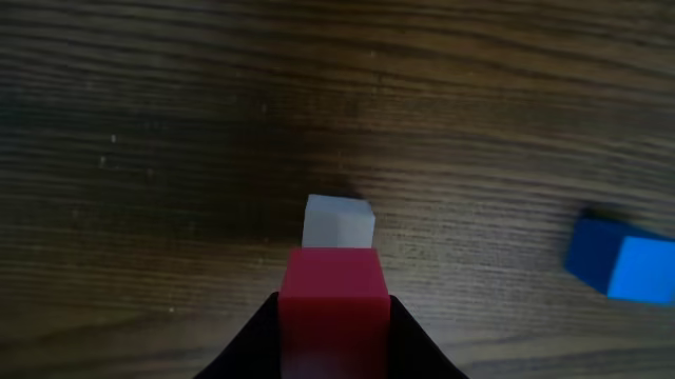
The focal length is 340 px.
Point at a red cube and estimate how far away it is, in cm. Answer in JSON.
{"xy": [334, 300], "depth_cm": 7.9}
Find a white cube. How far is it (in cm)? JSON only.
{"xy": [338, 222], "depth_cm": 12.9}
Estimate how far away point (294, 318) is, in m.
0.079
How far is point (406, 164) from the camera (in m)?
0.149
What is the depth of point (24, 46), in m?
0.137
